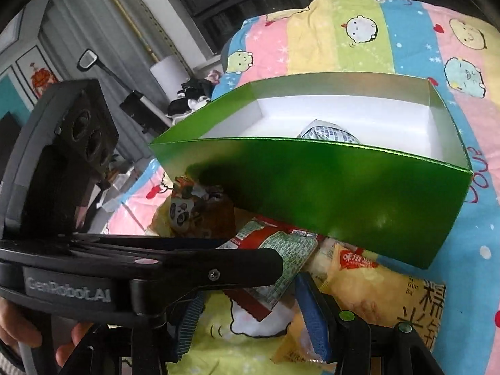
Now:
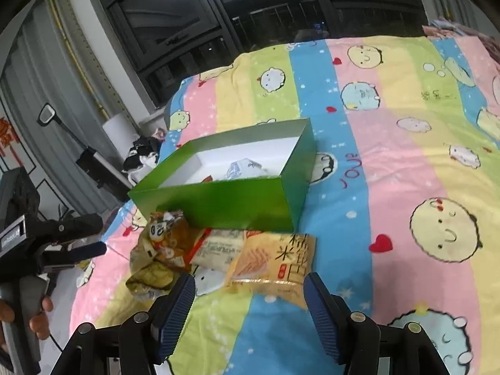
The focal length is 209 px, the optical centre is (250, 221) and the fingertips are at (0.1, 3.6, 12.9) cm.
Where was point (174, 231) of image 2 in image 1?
[207, 216]
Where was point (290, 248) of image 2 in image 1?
[420, 316]
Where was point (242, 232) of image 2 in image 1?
[329, 243]
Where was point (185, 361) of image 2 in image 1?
out of view
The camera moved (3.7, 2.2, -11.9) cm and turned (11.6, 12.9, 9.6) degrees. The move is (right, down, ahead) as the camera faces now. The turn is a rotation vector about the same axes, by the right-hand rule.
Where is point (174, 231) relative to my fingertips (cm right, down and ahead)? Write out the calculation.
In image 1: (207, 216)
Lens distortion: small
Without the rotation = (207, 216) rotated by (-11.6, -12.9, -9.6) degrees = (157, 272)
Parallax in y = 272 − 231 = 41 px
Pixels from centre = 272 − 221 = 51 px
Depth = (focal length × move down − pixels from centre × move ahead) / parallax = (209 × 2.2 − 51 × (-11.9)) / 41 = (459.8 − (-606.9)) / 41 = 1066.7 / 41 = 26.0 cm
Right of the camera ≈ -9.9 cm
Down from the camera ≈ 1.2 cm
Offset = (right, down, depth) − fingertips = (-9.9, 1.2, 26.0) − (0.1, 3.6, 12.9) = (-10.0, -2.4, 13.1) cm
Would closing now pinch that exact spot? no
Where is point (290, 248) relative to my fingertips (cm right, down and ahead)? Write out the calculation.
In image 1: (420, 316)
Lens distortion: too large to triangulate
Depth ≈ 19.7 cm
Right of the camera = (x − centre x) × depth / focal length = (290 − 250) × 19.7 / 209 = 3.8 cm
Down from the camera = (y − centre y) × depth / focal length = (248 − 221) × 19.7 / 209 = 2.5 cm
Offset = (right, down, depth) − fingertips = (3.8, 2.5, 19.7) − (0.1, 3.6, 12.9) = (3.7, -1.1, 6.8) cm
Would closing now pinch that exact spot? no
